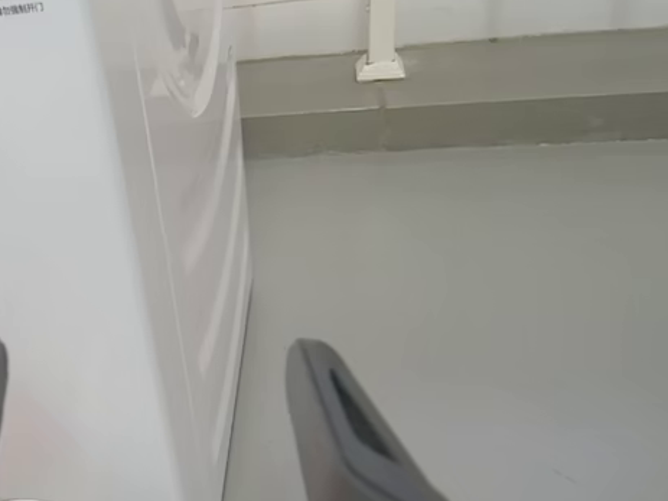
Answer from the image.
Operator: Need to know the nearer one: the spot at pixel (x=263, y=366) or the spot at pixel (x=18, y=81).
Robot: The spot at pixel (x=18, y=81).
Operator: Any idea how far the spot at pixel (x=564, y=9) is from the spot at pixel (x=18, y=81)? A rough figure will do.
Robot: Approx. 127 centimeters.
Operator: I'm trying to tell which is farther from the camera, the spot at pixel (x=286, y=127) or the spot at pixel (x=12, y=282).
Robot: The spot at pixel (x=286, y=127).
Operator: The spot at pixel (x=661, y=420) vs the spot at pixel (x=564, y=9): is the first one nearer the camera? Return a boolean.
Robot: True
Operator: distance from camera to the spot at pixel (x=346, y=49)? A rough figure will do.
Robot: Approx. 137 centimeters.
